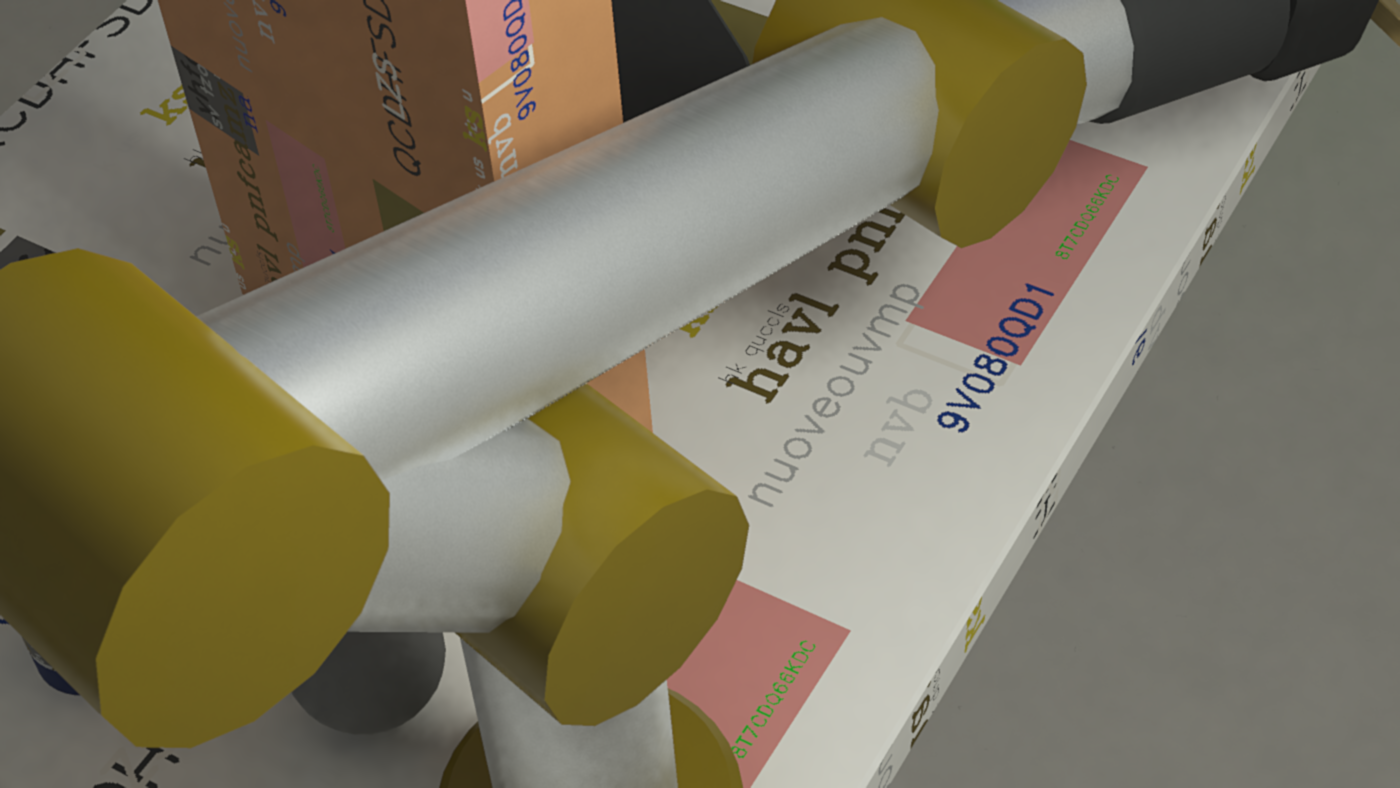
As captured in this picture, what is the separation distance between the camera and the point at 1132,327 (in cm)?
93.3

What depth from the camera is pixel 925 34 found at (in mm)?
753

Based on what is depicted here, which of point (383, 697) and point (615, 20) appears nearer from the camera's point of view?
point (383, 697)

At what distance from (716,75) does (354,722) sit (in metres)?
0.365

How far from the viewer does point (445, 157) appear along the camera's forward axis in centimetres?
73.1

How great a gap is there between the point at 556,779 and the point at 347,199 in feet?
0.733

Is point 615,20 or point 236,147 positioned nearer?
point 236,147

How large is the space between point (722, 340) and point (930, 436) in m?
0.096

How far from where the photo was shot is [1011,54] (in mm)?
744

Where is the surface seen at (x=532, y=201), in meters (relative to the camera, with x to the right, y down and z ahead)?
(-0.044, -0.050, 0.605)

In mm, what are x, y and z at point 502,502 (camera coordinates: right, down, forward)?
(-50, 27, 586)

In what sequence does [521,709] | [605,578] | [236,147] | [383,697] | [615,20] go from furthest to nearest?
[615,20]
[236,147]
[383,697]
[521,709]
[605,578]

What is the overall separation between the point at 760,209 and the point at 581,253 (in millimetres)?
80

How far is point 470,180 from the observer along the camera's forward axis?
0.729 meters

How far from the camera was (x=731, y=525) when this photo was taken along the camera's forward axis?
64.1 centimetres

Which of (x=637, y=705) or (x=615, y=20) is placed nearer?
(x=637, y=705)

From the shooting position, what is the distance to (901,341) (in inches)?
36.78

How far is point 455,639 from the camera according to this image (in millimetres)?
850

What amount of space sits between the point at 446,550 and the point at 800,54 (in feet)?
0.758

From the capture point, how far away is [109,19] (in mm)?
1086

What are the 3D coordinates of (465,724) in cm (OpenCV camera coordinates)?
(-8.3, 11.8, 82.6)

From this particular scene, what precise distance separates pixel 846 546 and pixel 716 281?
240mm

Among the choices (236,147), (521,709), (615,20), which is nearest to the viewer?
(521,709)
